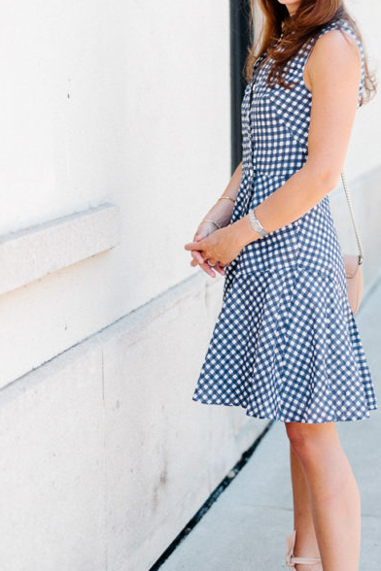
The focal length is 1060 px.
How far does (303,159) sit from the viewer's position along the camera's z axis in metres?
2.47

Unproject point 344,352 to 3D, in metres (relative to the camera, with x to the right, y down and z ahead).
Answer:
(0.36, 0.16, 2.43)

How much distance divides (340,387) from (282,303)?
237 mm

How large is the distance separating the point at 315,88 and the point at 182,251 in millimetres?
1279

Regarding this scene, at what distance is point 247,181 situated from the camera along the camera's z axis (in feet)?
8.60

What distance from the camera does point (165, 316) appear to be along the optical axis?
10.8ft

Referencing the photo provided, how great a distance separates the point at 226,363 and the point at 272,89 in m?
0.66

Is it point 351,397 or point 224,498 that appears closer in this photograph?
point 351,397

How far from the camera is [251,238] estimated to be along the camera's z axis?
2412 mm

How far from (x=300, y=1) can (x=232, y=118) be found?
270 cm

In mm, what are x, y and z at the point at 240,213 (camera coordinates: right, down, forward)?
(125, -181, 2640)

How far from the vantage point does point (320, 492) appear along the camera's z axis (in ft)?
8.13

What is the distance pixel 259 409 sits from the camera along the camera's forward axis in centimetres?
243

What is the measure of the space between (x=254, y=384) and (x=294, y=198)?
0.45 meters

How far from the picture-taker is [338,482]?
8.15 feet

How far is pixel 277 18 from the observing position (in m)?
2.60

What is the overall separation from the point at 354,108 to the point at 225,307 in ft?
1.88

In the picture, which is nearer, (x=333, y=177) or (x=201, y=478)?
(x=333, y=177)

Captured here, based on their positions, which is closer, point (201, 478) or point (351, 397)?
point (351, 397)

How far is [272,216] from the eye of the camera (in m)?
2.38

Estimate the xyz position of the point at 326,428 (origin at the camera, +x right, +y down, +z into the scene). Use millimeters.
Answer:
(319, 338, 2476)
